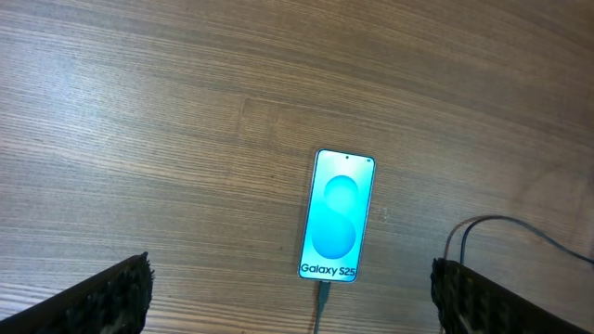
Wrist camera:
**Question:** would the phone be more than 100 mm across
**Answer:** No.

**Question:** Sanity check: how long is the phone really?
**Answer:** Around 146 mm.

